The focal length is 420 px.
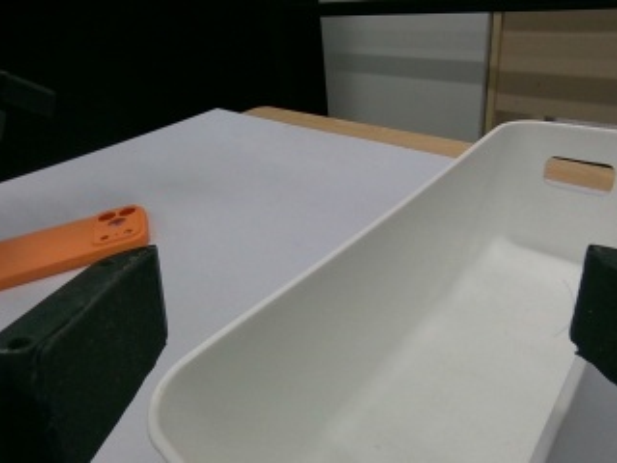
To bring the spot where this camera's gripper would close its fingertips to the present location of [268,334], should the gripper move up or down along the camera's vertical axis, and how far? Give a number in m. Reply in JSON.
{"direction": "down", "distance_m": 0.032}

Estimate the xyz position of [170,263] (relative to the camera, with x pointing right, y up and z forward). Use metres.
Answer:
(-0.115, -0.027, 0.357)

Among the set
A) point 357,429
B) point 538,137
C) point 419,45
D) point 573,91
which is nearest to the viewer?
point 357,429

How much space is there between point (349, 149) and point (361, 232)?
35.3cm

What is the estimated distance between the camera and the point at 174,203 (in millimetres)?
453

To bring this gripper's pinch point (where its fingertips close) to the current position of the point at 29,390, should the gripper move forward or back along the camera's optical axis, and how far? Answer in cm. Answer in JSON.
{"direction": "back", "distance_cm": 5.4}

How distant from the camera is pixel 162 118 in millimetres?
1327

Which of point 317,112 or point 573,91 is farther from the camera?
point 317,112

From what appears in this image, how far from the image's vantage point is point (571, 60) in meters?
1.193

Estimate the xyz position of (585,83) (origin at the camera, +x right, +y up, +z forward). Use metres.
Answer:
(0.822, 0.438, 1.194)

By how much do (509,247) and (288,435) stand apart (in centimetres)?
21.3

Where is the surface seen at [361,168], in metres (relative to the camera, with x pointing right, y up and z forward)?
(0.060, 0.070, 0.466)

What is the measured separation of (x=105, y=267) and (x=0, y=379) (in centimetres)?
2.8

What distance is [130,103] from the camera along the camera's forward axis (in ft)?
4.055

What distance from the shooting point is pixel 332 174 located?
0.463 metres

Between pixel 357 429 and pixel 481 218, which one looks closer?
pixel 357 429

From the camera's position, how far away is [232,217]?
41.1 centimetres

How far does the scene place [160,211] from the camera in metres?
0.442

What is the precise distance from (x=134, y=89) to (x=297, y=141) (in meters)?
0.878

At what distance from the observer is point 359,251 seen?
0.600ft

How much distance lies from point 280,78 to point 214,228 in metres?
1.350

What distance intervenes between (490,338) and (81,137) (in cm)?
121.9

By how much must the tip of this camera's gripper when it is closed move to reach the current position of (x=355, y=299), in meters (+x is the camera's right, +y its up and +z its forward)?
(0.008, -0.025, 0.081)

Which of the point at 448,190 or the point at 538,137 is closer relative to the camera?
the point at 448,190

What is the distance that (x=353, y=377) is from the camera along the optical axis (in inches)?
8.26

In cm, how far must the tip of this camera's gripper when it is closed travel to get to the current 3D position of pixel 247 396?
8.1

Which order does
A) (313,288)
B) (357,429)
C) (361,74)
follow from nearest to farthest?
(313,288)
(357,429)
(361,74)
